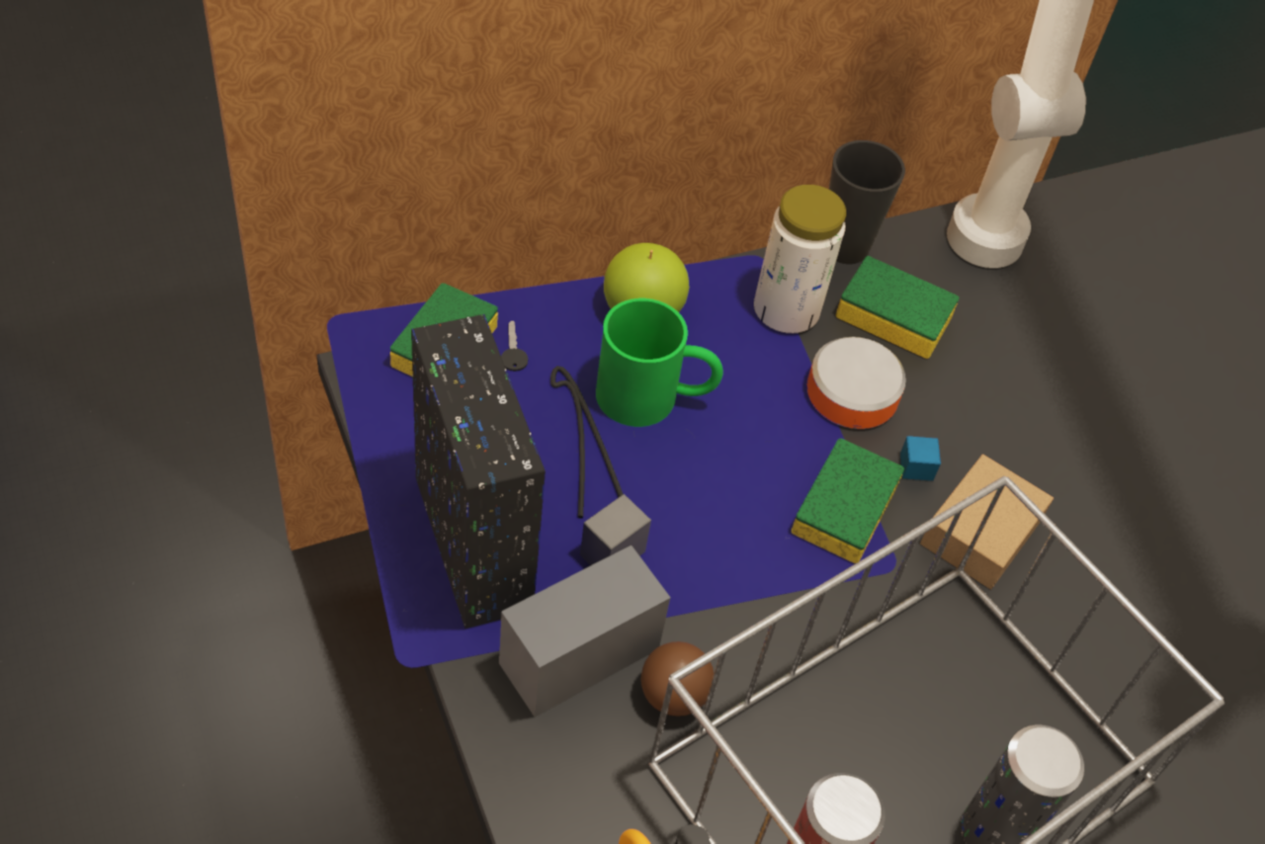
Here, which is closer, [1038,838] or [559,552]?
[1038,838]

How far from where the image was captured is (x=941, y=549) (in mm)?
1224

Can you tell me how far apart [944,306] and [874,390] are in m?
0.13

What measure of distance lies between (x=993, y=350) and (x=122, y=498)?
51.23 inches

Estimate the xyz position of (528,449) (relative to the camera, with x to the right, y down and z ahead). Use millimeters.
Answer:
(-74, 19, 1098)

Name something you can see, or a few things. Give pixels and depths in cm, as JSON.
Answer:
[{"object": "block", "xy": [920, 458], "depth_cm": 134.3}, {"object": "can", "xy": [856, 382], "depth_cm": 137.7}]

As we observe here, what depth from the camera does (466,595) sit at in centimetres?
118.9

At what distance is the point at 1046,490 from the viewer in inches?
53.90

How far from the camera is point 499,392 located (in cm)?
112.6

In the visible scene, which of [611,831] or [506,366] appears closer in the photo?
[611,831]

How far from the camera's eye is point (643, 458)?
134.9 centimetres

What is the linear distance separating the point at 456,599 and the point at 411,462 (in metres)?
0.14

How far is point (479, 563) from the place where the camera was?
115.8cm

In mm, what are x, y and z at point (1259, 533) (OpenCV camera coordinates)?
(554, 98, 1363)

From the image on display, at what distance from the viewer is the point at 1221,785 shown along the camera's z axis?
3.974ft

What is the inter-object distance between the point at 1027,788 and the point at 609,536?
37.7 cm

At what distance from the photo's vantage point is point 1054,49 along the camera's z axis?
1343mm
